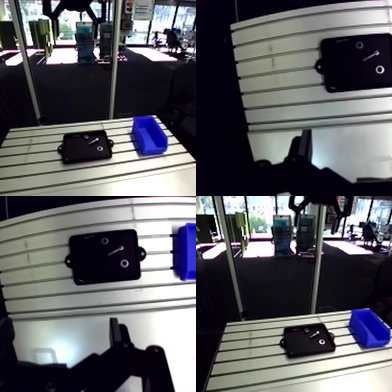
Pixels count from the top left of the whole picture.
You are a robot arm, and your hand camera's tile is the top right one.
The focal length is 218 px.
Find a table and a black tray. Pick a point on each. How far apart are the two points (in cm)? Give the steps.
Table: at (287, 102), depth ~ 63.9 cm
Black tray: at (343, 76), depth ~ 59.4 cm
Offset in the image plane ~ 17.6 cm
Depth offset = 63.9 - 59.4 = 4.5 cm
Distance = sqrt(offset in the image plane**2 + depth offset**2) = sqrt(17.6**2 + 4.5**2) = 18.2 cm
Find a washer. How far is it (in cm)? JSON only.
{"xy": [379, 70], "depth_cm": 58.2}
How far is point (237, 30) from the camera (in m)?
0.596
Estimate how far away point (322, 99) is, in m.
0.627
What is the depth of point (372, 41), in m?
0.560
